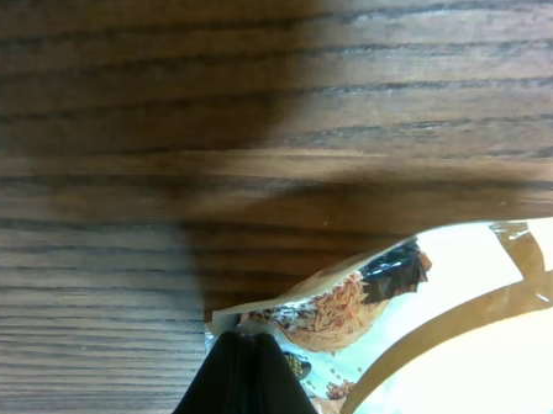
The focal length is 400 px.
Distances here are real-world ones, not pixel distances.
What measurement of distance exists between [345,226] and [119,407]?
8.3 centimetres

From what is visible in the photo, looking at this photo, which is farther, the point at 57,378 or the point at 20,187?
the point at 57,378

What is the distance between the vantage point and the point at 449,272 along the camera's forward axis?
82 mm

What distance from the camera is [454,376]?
9.3 centimetres

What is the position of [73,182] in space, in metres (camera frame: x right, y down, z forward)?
(-0.035, -0.004, 0.066)

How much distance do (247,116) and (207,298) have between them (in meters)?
0.042

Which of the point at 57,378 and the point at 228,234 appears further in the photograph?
the point at 57,378

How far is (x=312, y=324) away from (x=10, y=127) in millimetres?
67

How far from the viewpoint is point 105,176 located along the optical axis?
0.066 metres

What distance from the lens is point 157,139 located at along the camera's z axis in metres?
0.063

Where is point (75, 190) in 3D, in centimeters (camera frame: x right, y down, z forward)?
(-3.5, -0.3, 6.7)

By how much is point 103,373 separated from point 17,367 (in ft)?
0.068

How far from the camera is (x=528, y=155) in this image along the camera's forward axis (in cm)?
7.1

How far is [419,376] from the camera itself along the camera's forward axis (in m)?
0.093

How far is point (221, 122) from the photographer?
0.204 feet

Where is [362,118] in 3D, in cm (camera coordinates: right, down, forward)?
(1.3, -1.4, 6.4)

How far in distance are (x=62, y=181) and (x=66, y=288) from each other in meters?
0.027

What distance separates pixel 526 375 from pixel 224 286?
0.072 metres

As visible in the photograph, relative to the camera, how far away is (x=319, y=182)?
0.231 feet

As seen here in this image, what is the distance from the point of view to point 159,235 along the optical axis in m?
0.074

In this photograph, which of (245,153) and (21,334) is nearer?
(245,153)
